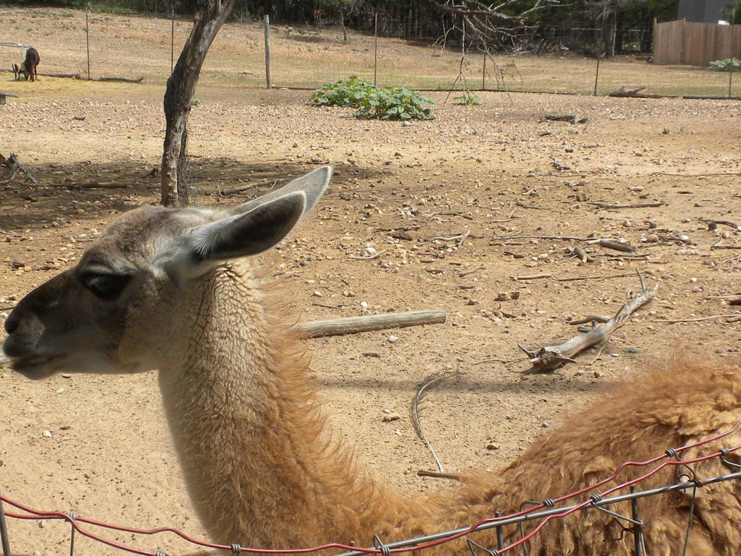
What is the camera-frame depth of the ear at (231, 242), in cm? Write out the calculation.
Opposite edges: (157, 263), (306, 205)
Physical size across the view ≈ 20.2 cm
Apparent size = √((306 − 157)² + (263 − 205)²) = 160 px
Focal length ≈ 1290 px
Distance from the camera = focal length × physical size / apparent size = 1290 × 20.2 / 160 = 162.9 cm
